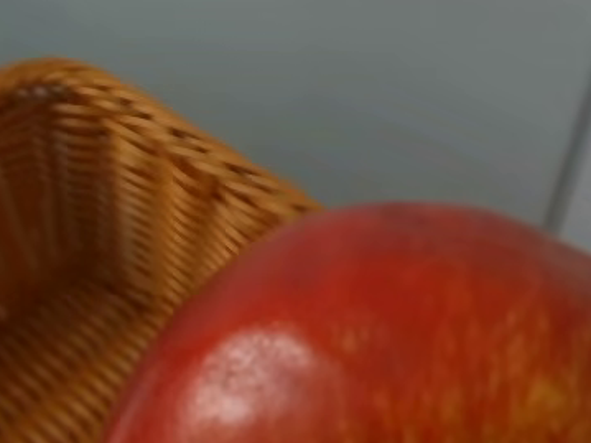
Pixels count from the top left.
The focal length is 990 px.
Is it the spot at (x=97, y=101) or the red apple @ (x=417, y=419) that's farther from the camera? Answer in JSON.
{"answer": "spot at (x=97, y=101)"}
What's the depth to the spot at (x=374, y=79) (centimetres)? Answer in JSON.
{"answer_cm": 45.7}
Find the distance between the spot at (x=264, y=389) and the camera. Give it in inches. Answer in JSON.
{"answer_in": 3.6}
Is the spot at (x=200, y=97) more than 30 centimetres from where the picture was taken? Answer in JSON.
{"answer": true}
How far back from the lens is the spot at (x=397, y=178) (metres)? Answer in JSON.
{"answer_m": 0.487}
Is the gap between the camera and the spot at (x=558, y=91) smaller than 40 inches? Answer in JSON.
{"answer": true}
